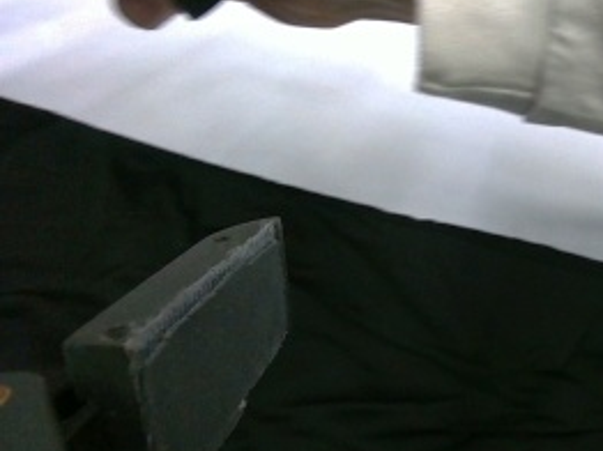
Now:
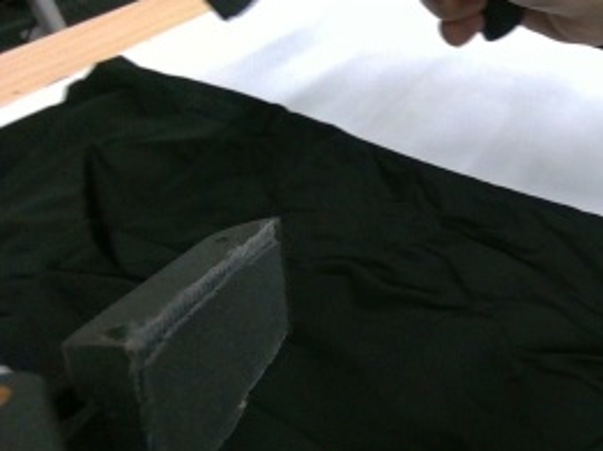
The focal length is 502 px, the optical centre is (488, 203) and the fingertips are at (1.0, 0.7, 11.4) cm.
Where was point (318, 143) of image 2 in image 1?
[30, 135]
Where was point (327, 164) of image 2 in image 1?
[38, 163]
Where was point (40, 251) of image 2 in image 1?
out of view
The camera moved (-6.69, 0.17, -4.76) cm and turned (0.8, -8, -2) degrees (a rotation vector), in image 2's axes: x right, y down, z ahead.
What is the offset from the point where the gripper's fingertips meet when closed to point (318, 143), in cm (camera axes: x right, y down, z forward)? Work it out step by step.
Same point in image 1: (30, 135)
Lens distortion: small
With the camera's turn undone = (30, 135) rotated by (-0.8, 8, 2) degrees = (147, 136)
Disparity in x = 147 - 318 = -171 px
Pixels from centre = 147 - 488 = -341 px
Depth = (focal length * move right - pixels from centre * move ahead) / disparity = (502 * (-6.69) - (-341) * (-4.76)) / (-171) = (-3358.38 - 1623.16) / (-171) = -4981.54 / (-171) = 29.1 cm
Right of the camera = (x - centre x) * depth / focal length = (318 - 488) * 29.1 / 502 = -9.9 cm
Down from the camera = (y - centre y) * depth / focal length = (143 - 203) * 29.1 / 502 = -3.5 cm
From the fingertips = (right, down, depth) - fingertips = (-9.9, -3.5, 29.1) - (1.0, 0.7, 11.4) = (-10.9, -4.2, 17.7) cm
Would closing now pinch that exact spot? no
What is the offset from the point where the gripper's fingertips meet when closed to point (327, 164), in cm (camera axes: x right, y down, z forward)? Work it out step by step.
Same point in image 1: (38, 163)
Lens distortion: small
With the camera's turn undone = (38, 163) rotated by (-0.8, 8, 2) degrees = (153, 161)
Disparity in x = 153 - 327 = -174 px
Pixels from centre = 153 - 488 = -335 px
Depth = (focal length * move right - pixels from centre * move ahead) / disparity = (502 * (-6.69) - (-335) * (-4.76)) / (-174) = (-3358.38 - 1594.6) / (-174) = -4952.98 / (-174) = 28.5 cm
Right of the camera = (x - centre x) * depth / focal length = (327 - 488) * 28.5 / 502 = -9.1 cm
Down from the camera = (y - centre y) * depth / focal length = (164 - 203) * 28.5 / 502 = -2.2 cm
From the fingertips = (right, down, depth) - fingertips = (-9.1, -2.2, 28.5) - (1.0, 0.7, 11.4) = (-10.1, -2.9, 17.1) cm
Would closing now pinch that exact spot? no
